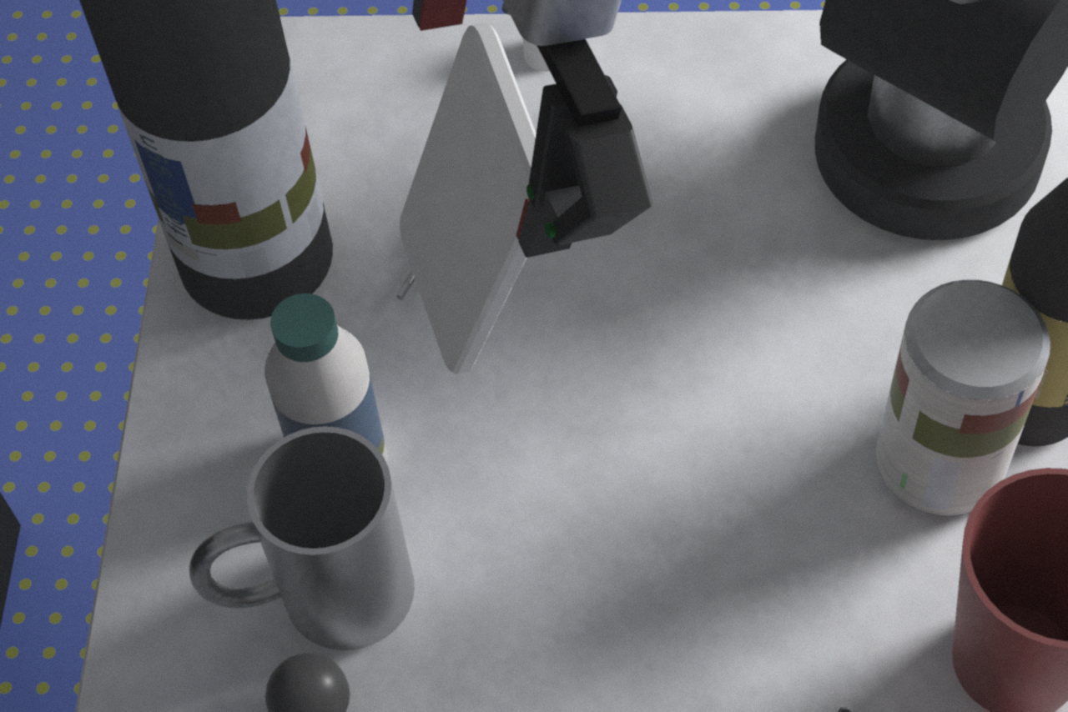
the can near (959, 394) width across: 6.4 cm.
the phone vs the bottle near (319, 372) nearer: The phone.
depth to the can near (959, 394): 81.5 cm.
